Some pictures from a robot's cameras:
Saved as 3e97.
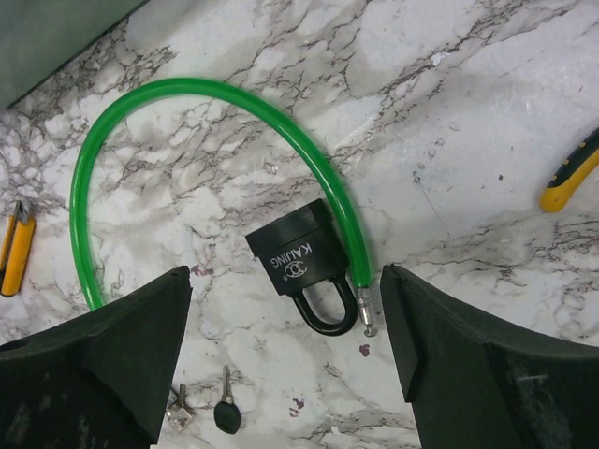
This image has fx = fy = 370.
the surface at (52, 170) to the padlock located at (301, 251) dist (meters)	0.301
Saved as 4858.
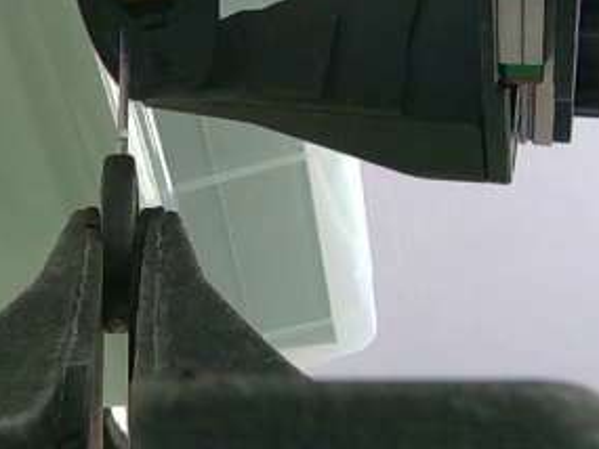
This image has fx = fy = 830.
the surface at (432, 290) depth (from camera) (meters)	0.855
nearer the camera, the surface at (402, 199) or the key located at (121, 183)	key located at (121, 183)
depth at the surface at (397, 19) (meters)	0.193
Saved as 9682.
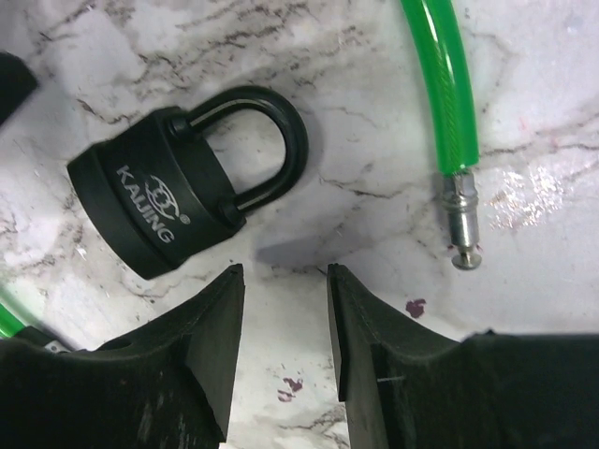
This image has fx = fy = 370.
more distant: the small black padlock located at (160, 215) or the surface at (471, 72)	small black padlock located at (160, 215)
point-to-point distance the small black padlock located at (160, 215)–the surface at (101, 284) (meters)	0.097
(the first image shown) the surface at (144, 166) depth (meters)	0.312
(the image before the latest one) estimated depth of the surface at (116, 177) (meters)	0.133
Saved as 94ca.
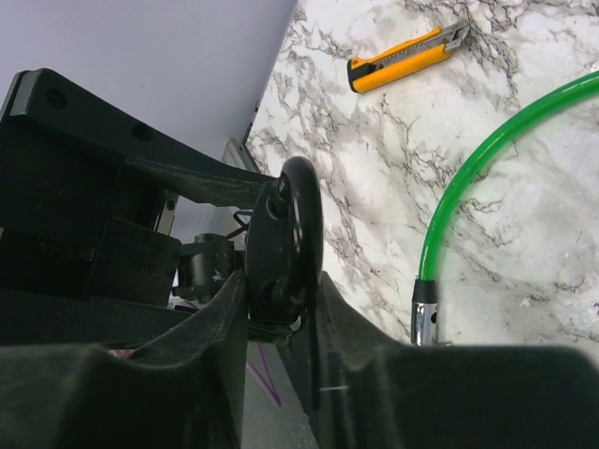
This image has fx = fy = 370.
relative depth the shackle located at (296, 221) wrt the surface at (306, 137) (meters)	-0.409
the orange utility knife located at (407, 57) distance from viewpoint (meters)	0.348
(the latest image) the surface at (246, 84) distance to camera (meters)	0.649
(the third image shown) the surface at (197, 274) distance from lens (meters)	0.176
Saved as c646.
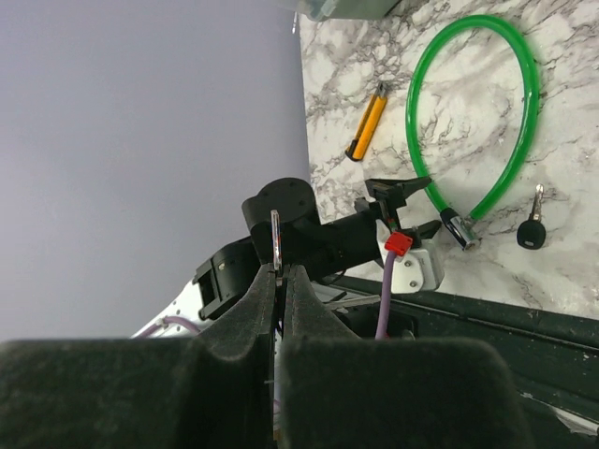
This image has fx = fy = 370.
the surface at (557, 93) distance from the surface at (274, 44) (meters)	0.693
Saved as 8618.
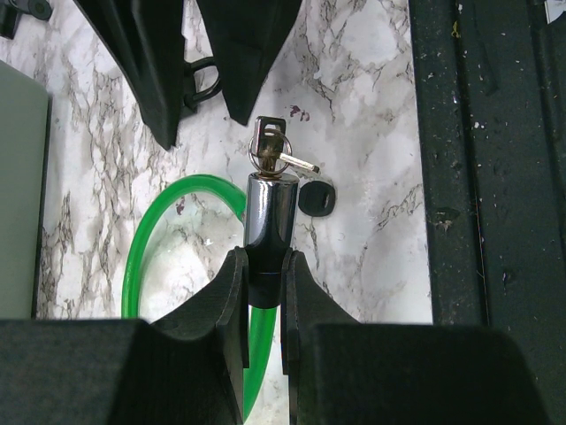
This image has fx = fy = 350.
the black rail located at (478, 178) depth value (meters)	0.220
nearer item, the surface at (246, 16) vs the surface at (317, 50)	surface at (246, 16)
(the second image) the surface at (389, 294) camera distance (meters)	0.850
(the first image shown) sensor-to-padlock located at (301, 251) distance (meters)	0.229
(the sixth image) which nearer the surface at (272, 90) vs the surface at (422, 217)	surface at (422, 217)
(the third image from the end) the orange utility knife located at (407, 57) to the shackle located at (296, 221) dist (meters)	0.313
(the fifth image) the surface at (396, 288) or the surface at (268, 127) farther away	surface at (268, 127)
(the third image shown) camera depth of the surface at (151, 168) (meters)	0.127
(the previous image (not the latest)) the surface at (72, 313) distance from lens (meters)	0.693
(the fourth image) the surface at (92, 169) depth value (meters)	0.164
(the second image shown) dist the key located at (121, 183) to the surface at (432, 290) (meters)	0.743
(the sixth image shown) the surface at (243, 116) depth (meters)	0.223
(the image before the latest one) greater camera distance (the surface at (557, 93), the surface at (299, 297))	surface at (557, 93)
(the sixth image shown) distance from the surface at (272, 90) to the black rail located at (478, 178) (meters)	0.175
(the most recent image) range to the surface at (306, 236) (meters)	0.262
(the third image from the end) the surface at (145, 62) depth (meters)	0.560
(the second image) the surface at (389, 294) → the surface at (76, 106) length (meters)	0.548
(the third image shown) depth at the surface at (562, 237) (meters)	0.121
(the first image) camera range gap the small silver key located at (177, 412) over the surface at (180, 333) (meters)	0.219
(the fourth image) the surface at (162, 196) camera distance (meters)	0.205
